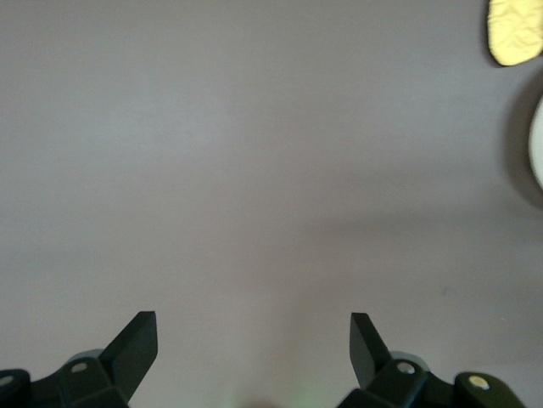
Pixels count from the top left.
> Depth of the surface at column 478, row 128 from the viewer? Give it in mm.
Around 592 mm.
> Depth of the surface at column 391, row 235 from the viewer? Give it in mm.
Around 629 mm.
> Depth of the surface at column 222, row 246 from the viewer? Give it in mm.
Around 632 mm.
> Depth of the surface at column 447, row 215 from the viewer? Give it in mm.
Around 622 mm.
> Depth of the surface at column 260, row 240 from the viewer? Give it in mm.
Around 630 mm.
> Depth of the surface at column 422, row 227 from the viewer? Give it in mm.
Around 626 mm.
